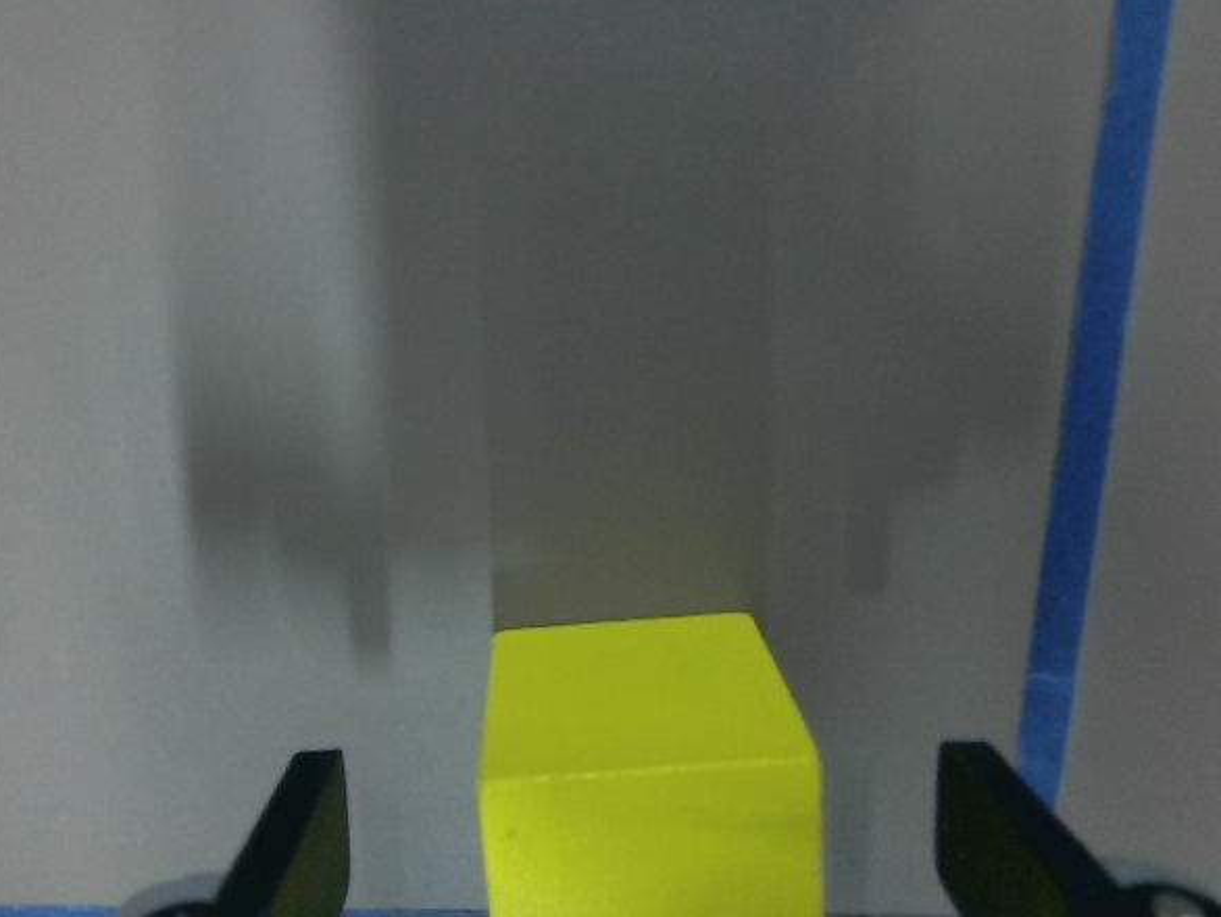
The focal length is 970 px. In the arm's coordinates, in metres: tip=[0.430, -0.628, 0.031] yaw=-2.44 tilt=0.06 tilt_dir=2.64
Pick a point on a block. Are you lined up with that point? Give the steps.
Block: at (649, 759)
Going straight down, the gripper lands at: (634, 767)
Error right in the picture ≈ 0.001 m
Error up in the picture ≈ 0.010 m
Picture right, in the arm's axes = (cos(yaw), sin(yaw)) = (cos(-2.44), sin(-2.44)) = (-0.764, -0.645)
Picture up, in the arm's axes = (-sin(yaw), cos(yaw)) = (0.645, -0.764)
Move = error right × picture right + error up × picture up = 0.001 × (-0.764, -0.645) + 0.010 × (0.645, -0.764) = (0.006, -0.008) m
New position = tip + move = (0.430, -0.628) + (0.006, -0.008) = (0.436, -0.636) m
Length of the move = √(0.006² + (-0.008)²) = 0.010 m
Lined up (within 0.02 m)? 0.010 < 0.02, so yes
